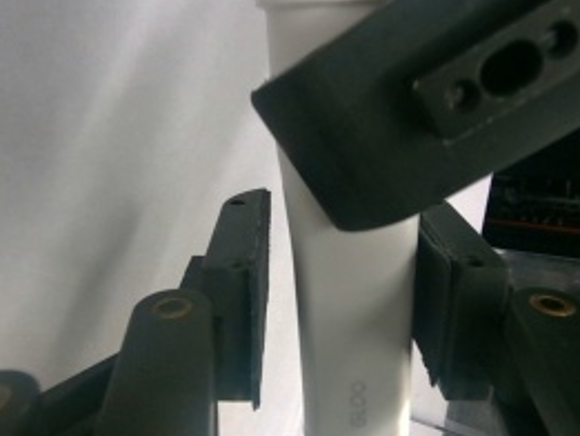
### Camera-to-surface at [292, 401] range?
19.6 cm.

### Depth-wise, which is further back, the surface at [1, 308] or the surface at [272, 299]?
The surface at [272, 299].

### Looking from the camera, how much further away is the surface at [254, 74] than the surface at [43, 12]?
5.6 cm.

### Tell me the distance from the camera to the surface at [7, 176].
9.3 cm.

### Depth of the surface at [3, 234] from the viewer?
9.3 cm.

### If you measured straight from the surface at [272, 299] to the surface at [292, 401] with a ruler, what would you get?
5.0 cm.

